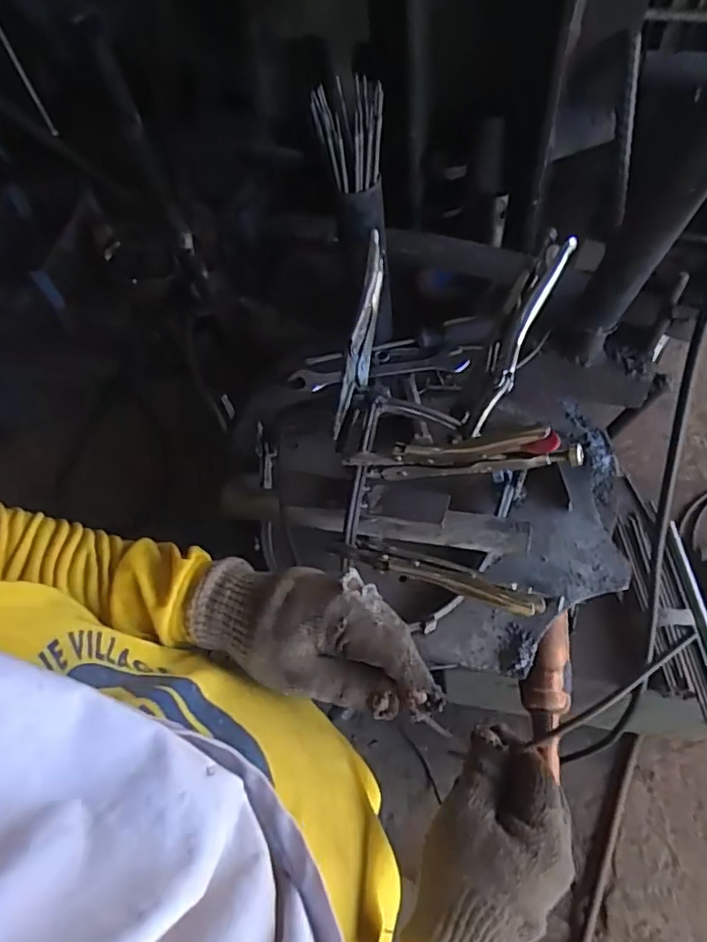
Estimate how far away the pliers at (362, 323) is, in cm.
55.0
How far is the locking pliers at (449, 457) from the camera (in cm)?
46.2
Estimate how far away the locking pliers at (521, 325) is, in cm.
54.5
